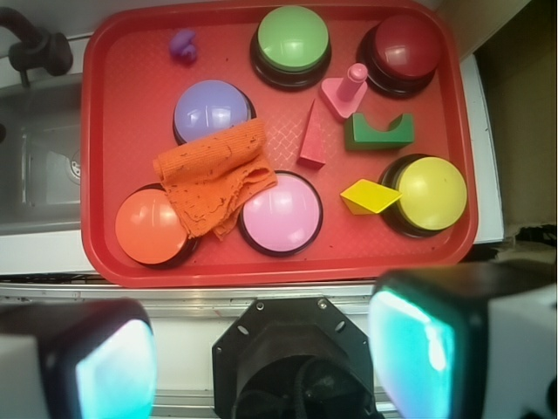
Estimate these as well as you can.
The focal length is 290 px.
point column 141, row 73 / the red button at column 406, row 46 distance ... 28.3cm
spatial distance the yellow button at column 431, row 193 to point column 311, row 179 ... 11.5cm
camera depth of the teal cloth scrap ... not in view
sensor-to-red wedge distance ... 27.8cm
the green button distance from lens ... 27.9cm
